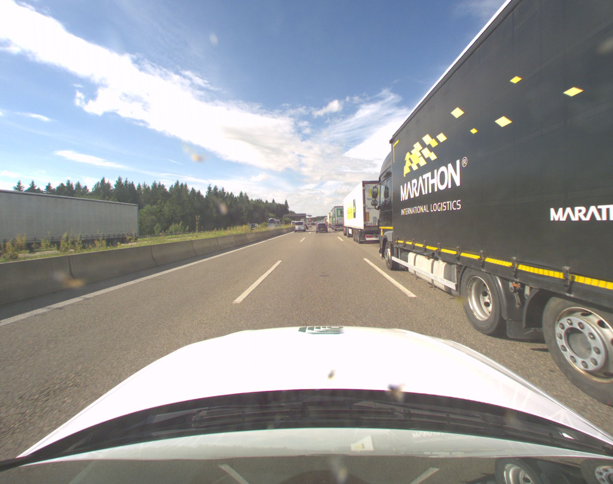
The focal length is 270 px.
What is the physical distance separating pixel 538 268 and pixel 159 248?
40.6 ft

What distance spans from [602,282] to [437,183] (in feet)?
9.86

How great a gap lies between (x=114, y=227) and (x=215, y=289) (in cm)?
2325

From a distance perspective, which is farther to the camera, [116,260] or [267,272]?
[116,260]

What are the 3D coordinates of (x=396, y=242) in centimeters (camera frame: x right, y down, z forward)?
(247, 0, 738)

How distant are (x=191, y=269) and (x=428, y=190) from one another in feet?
26.6

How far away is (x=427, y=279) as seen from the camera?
5.59m

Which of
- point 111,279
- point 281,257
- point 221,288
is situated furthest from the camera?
point 281,257

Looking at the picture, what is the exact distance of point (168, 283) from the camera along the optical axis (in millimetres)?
7541

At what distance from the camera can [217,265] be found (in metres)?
10.7

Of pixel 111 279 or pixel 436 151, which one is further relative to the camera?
pixel 111 279

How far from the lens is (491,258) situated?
3419 millimetres

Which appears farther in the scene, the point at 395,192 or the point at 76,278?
the point at 76,278

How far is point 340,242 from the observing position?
828 inches

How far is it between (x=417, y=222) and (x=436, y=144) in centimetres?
167

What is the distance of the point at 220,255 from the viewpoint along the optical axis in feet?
47.1

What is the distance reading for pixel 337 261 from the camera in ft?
35.4

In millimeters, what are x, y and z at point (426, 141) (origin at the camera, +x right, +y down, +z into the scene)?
(2355, -1948, 5148)

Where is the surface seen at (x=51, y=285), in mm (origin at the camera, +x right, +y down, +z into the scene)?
(-6143, 1022, 7012)

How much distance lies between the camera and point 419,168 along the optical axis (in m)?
5.60

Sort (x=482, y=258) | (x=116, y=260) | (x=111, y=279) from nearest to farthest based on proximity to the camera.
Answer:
(x=482, y=258) < (x=111, y=279) < (x=116, y=260)

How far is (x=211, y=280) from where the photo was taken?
7796mm

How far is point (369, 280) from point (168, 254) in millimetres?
9105
